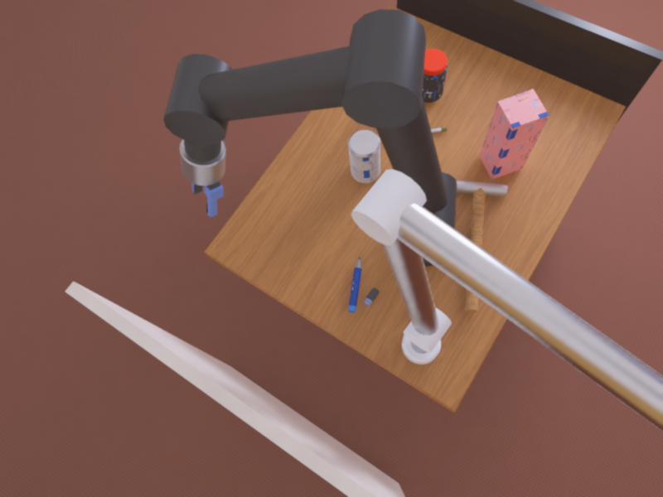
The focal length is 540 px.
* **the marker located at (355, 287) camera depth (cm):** 109.4
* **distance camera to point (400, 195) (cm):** 55.1
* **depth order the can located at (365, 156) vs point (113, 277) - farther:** point (113, 277)
